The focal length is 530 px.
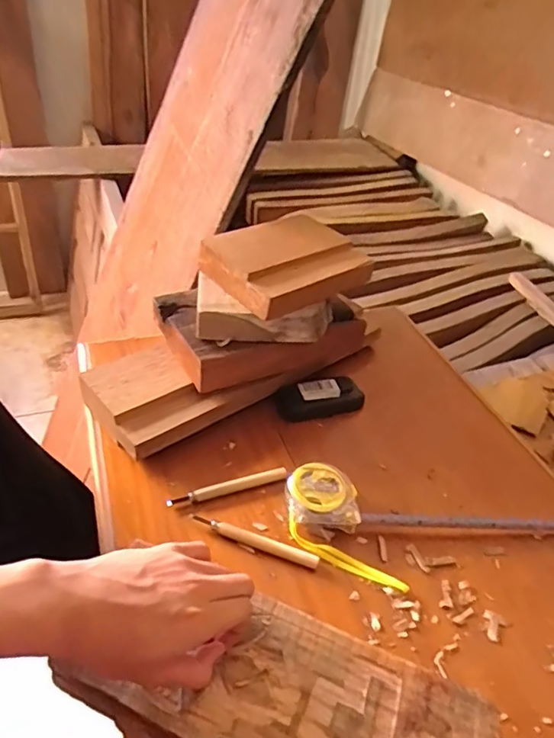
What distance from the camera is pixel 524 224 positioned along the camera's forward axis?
143.2 cm

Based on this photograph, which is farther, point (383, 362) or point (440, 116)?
point (440, 116)

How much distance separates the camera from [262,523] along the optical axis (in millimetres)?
530

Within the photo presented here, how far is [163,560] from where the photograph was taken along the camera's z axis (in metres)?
0.373

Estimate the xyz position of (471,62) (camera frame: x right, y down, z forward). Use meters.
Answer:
(0.540, -0.851, 1.468)

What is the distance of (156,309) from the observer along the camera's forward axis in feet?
2.176

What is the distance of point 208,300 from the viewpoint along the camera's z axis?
1.927 ft

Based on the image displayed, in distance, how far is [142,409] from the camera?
577mm

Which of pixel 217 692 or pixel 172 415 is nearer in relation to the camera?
pixel 217 692

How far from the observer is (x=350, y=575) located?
0.494 meters

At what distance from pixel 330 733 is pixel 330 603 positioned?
0.395 ft

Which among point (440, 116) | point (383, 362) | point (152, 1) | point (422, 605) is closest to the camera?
point (422, 605)

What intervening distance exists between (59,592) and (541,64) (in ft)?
4.949

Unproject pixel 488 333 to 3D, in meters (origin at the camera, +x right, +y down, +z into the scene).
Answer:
(0.441, -0.074, 1.104)

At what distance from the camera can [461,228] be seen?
1.406 metres

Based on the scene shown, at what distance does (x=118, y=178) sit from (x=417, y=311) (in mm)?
890

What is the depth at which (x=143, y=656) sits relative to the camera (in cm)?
34.0

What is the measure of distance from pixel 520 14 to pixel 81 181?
3.938 feet

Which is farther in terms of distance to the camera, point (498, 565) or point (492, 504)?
point (492, 504)

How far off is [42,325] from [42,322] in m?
0.013

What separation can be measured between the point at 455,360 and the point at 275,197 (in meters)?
0.755

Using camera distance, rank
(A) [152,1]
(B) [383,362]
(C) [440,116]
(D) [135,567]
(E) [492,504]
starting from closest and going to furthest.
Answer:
(D) [135,567] → (E) [492,504] → (B) [383,362] → (A) [152,1] → (C) [440,116]

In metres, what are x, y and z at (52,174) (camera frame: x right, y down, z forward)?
(-0.607, -0.527, 1.432)
